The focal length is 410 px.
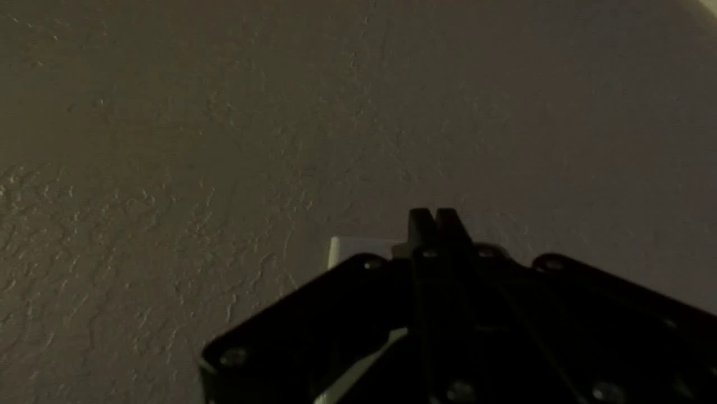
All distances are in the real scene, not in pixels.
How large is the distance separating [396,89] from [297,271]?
0.508 ft

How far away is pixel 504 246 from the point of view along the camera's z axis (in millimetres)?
203

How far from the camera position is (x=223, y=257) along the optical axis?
0.188 metres

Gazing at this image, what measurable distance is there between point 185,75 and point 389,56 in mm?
145

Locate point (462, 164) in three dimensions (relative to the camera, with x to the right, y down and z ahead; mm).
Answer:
(59, -23, 239)

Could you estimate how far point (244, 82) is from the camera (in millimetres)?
276

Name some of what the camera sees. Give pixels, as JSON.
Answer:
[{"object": "white switch", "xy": [359, 245]}]

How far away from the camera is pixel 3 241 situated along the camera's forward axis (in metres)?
0.186

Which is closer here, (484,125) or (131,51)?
(484,125)

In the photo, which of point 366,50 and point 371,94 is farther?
point 366,50

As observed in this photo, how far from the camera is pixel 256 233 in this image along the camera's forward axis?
0.198m

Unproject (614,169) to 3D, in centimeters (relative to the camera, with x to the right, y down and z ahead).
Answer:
(15.0, -2.0, 24.4)

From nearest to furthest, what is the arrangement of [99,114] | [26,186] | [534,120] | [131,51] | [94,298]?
1. [94,298]
2. [26,186]
3. [99,114]
4. [534,120]
5. [131,51]

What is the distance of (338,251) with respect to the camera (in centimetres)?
19.1

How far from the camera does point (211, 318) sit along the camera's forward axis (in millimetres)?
169

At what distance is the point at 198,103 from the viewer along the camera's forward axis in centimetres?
25.8

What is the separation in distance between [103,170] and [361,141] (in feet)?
0.462

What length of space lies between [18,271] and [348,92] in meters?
0.200
